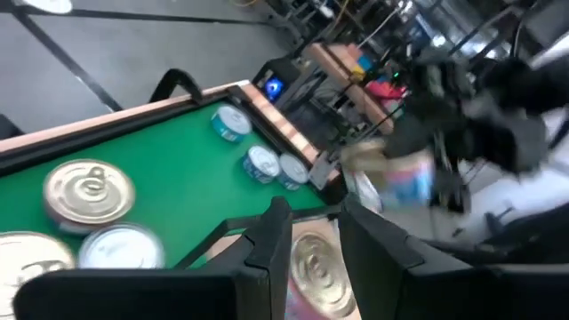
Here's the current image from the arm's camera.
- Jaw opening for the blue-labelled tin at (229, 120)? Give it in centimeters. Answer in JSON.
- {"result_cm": 7.8}
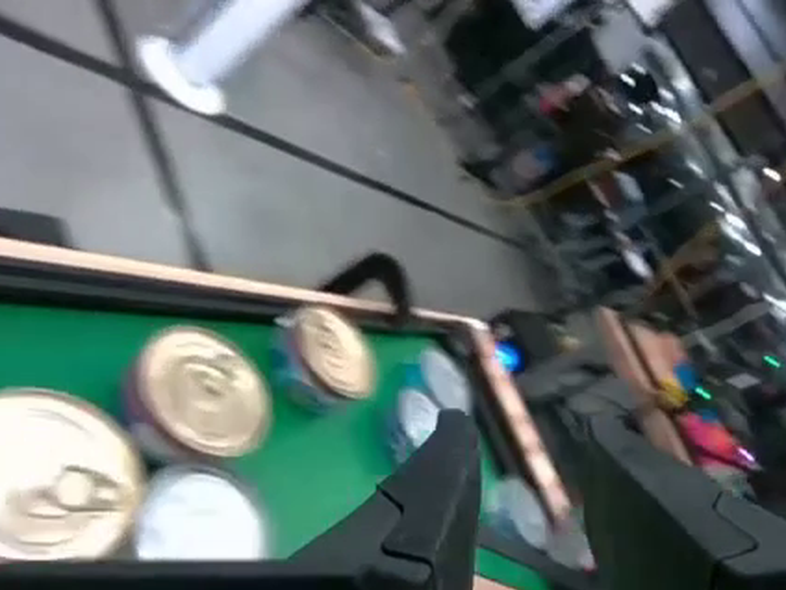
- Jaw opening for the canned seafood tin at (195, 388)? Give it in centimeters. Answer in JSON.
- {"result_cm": 9.0}
